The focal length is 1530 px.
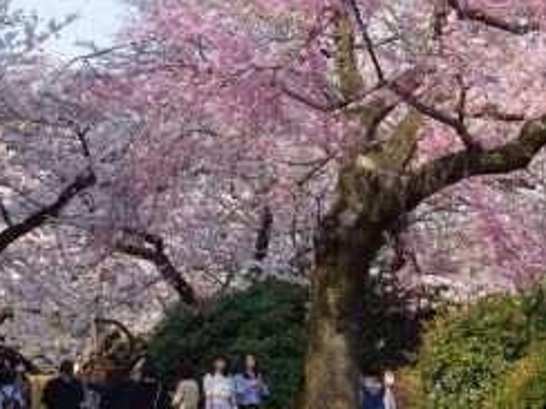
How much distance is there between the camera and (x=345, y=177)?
44.3 feet

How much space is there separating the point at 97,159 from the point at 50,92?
1198mm

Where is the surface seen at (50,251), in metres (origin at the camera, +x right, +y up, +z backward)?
(-3.99, -0.83, -27.98)

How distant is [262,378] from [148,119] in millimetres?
5901

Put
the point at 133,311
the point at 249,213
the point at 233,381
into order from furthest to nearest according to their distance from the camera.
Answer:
the point at 133,311 > the point at 249,213 > the point at 233,381

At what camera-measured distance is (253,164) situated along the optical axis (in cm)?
2015

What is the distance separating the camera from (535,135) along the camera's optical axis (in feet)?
39.0

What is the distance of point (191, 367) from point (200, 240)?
306cm

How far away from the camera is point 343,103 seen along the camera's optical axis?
12.6m

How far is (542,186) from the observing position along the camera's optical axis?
16904mm

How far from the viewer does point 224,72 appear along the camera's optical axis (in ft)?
42.0

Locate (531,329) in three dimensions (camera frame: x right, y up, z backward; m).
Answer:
(1.59, -0.77, -9.36)

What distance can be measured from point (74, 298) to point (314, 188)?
813 centimetres

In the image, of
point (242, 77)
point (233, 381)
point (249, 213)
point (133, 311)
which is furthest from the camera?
point (133, 311)

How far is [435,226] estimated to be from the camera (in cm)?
2162

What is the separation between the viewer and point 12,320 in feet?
140

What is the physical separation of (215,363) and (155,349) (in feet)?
14.3

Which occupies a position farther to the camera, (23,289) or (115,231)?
(23,289)

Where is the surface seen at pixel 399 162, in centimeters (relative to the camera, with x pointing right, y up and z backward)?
(107, 36, -1288)

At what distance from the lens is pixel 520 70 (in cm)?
1211

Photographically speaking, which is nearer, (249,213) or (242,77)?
(242,77)

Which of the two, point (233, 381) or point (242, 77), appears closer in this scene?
point (242, 77)

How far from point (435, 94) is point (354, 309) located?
2407mm
